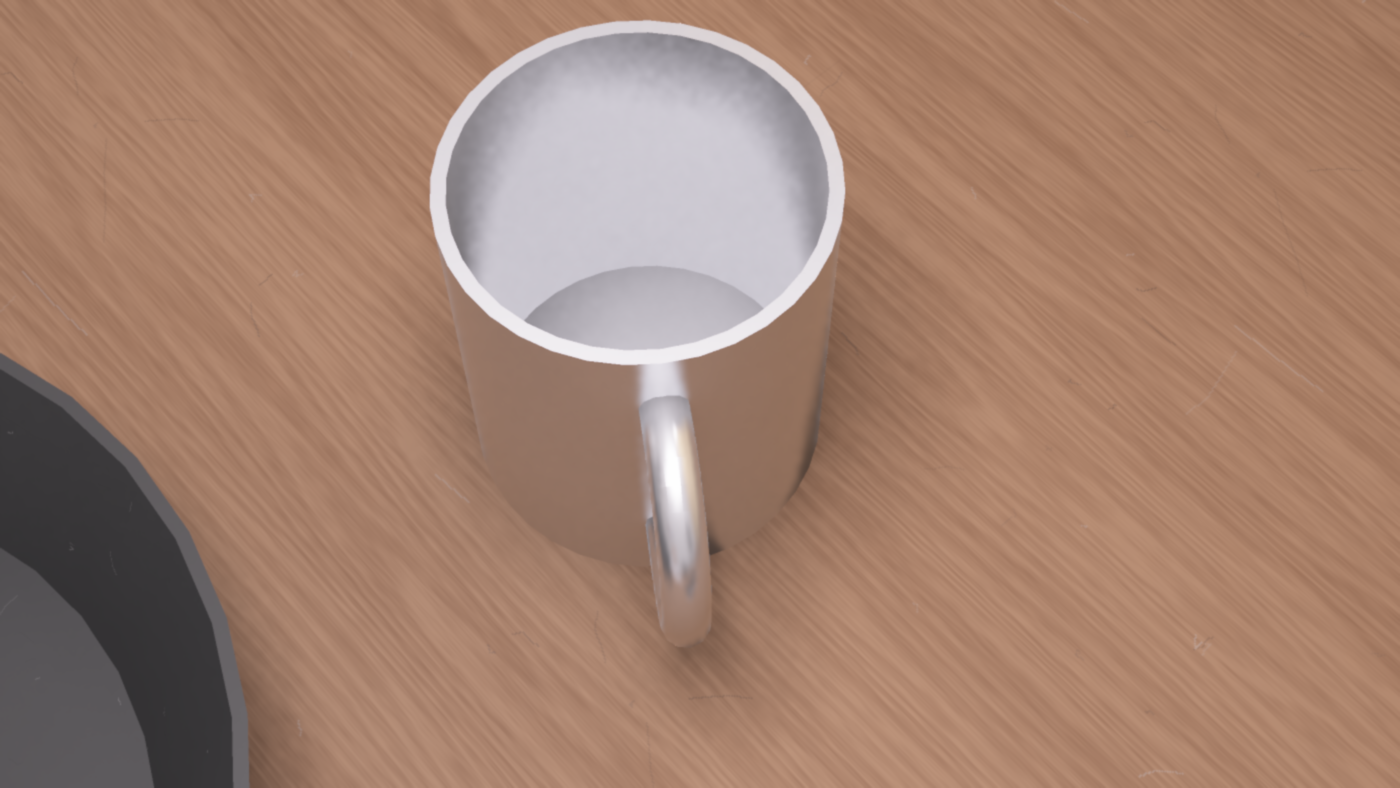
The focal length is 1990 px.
Input: Estimate the actual length of the mug.
Output: That's around 11.9 centimeters.
Input: What's the minimum gripper opening that fits around the mug?
Output: Approximately 7.7 centimeters.
Input: Estimate the camera's range to the mug.
Output: Roughly 47.3 centimeters.
